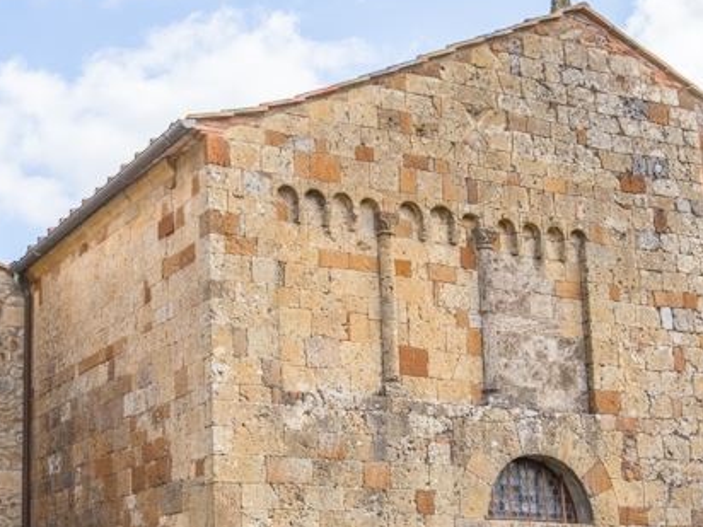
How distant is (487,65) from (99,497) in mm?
5287

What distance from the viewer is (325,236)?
1086cm

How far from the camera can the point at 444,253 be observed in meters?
11.4

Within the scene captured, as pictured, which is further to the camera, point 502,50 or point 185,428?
point 502,50

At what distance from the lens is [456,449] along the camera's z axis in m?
10.9

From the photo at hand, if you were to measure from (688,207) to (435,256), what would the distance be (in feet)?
9.89

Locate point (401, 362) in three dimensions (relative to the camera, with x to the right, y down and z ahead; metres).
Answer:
(0.41, 0.83, 10.87)

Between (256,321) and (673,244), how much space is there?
4.53m

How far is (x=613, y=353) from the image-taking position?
11987 mm

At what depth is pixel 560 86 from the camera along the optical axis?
12.6 m

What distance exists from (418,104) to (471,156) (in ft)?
2.22

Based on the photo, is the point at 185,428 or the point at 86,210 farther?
the point at 86,210

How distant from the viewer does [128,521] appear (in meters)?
10.9

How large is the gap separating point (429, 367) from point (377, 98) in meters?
2.38

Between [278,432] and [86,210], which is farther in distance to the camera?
[86,210]

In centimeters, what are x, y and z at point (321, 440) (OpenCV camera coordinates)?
(-24, 141, 1026)

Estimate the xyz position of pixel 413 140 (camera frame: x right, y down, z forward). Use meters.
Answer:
(0.53, -1.07, 11.52)

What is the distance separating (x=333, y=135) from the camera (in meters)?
11.1

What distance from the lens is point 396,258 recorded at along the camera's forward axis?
1115cm

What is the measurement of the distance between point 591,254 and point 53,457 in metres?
5.53

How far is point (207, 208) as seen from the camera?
1036 cm
